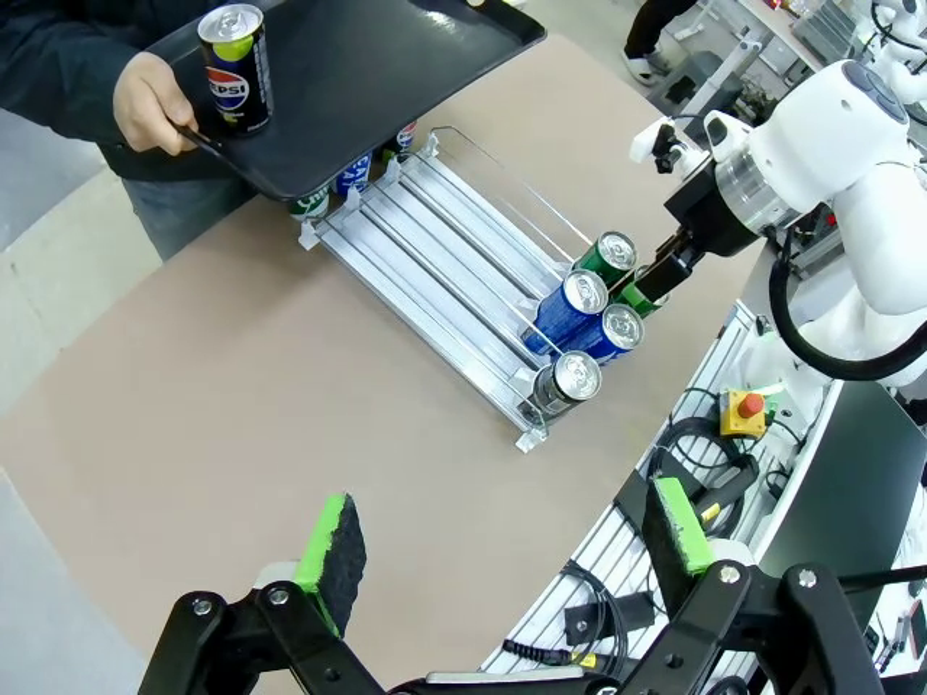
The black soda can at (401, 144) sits 658 mm from the camera.
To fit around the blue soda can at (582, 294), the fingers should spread 47 mm.
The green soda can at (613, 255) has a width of 49 mm.
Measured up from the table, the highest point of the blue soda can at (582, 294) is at 142 mm.
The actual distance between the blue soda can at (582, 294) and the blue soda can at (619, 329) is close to 53 mm.
